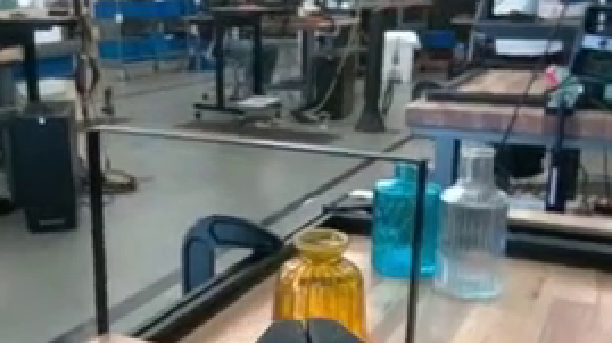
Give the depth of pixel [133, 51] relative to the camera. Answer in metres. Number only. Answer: 5.491
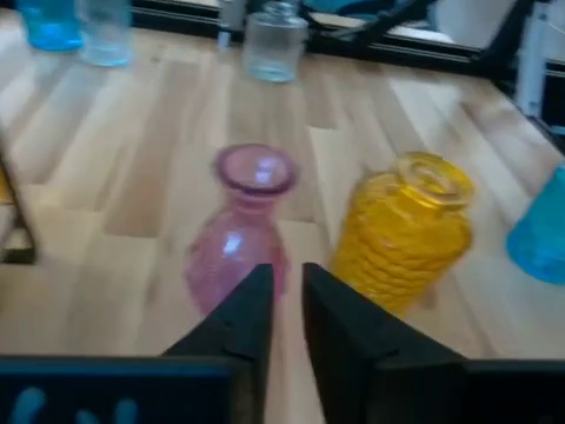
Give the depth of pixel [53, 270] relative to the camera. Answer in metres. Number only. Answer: 0.235
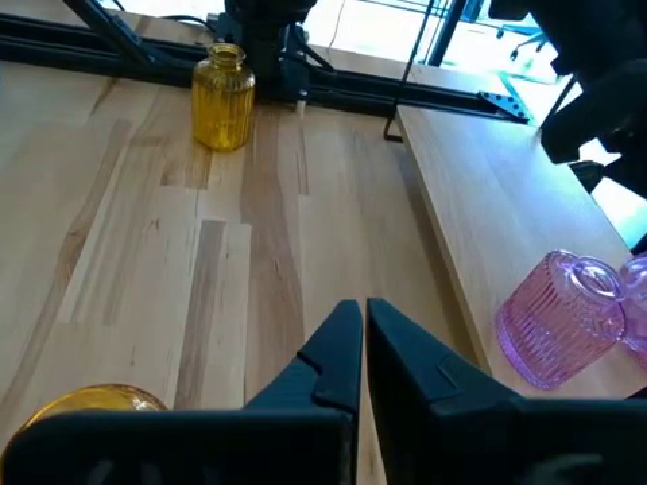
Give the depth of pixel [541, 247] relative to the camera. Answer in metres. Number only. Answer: 0.398
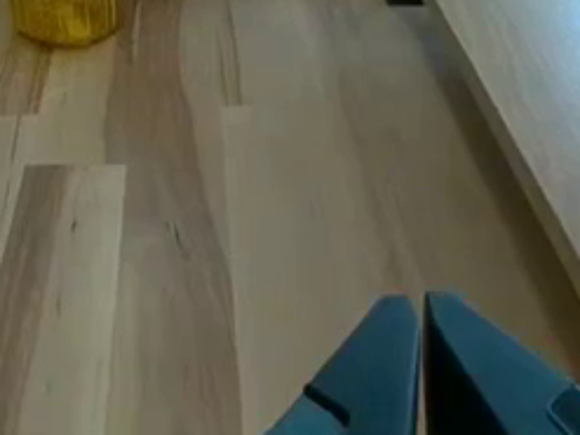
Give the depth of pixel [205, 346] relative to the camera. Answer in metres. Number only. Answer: 0.279
